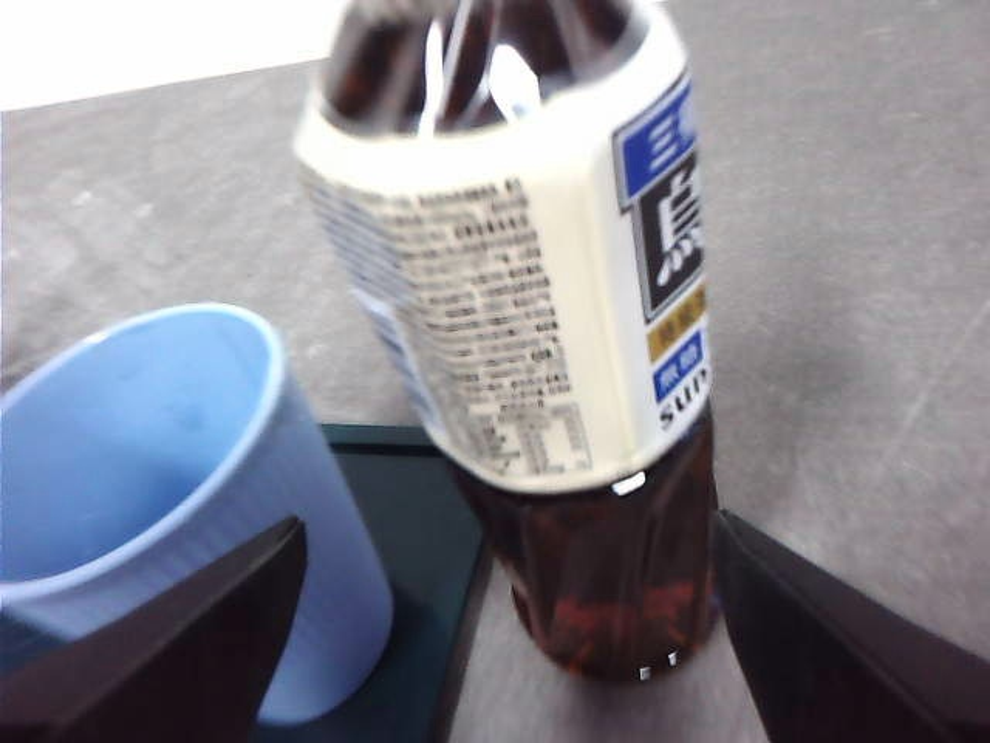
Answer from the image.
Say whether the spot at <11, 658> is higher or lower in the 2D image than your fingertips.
Lower.
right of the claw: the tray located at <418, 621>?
No.
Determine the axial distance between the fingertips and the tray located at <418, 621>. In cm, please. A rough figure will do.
~8 centimetres.
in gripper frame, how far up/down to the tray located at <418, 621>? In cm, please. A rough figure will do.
Down 9 centimetres.
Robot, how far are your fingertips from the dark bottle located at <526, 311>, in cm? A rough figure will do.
~4 centimetres.
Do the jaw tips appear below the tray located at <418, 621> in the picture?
No.
